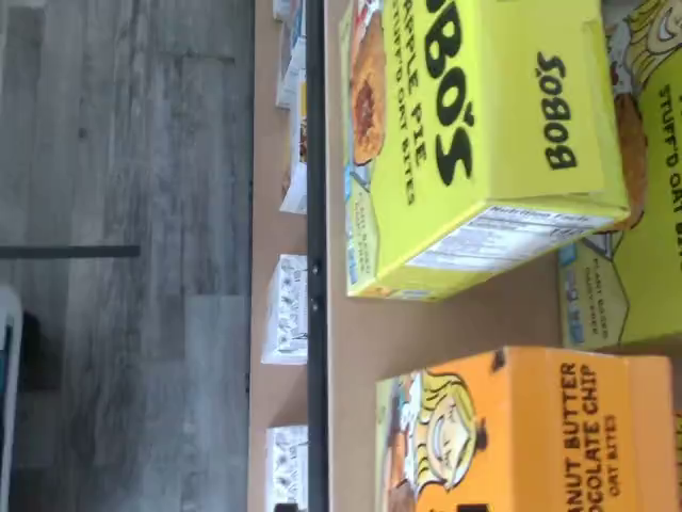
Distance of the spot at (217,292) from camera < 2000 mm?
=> yes
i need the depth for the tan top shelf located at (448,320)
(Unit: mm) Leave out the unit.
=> 328
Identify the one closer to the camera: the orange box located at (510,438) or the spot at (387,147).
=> orange box located at (510,438)
